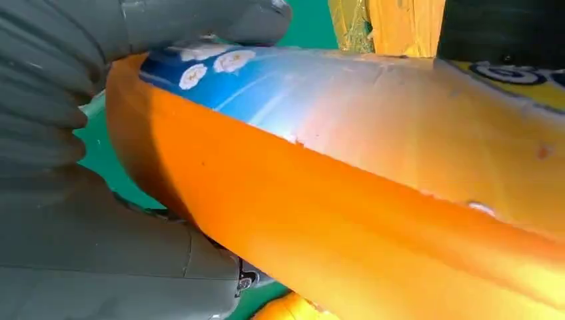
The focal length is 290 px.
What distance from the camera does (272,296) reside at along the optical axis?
40.2cm

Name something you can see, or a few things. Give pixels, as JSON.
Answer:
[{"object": "bottle", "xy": [347, 201]}]
